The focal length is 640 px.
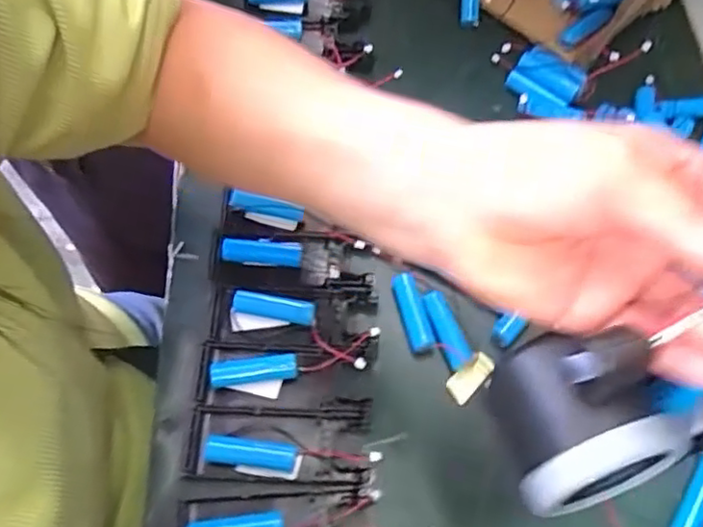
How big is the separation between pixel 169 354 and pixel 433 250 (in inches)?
8.27

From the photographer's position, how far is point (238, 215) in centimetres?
42.5

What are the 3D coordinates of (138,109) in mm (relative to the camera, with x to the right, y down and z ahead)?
(-102, -74, 303)

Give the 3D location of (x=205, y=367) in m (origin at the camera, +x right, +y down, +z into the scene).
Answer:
(-0.085, 0.061, 0.371)

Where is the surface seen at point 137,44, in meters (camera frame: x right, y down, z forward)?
(-0.097, -0.099, 0.289)

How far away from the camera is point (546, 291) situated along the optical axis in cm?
22.3

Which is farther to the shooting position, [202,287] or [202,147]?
[202,287]

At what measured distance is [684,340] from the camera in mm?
206

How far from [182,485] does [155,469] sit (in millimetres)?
19

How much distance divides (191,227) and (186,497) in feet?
0.563

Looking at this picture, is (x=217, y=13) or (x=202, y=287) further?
(x=202, y=287)

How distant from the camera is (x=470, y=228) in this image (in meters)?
0.216

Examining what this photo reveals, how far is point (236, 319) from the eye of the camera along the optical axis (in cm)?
39.3

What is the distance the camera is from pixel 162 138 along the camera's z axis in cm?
35.1

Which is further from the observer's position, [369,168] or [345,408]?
[345,408]

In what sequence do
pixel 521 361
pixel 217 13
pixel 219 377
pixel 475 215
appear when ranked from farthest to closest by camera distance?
1. pixel 219 377
2. pixel 217 13
3. pixel 521 361
4. pixel 475 215

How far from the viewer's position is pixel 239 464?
0.351 m

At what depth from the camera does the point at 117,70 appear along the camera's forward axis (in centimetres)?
28.5

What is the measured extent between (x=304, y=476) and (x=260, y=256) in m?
0.138

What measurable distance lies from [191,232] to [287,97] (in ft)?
0.543

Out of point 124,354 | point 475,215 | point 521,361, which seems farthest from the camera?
point 124,354

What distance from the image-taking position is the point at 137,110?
0.996 ft

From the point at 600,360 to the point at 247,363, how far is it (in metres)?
0.220
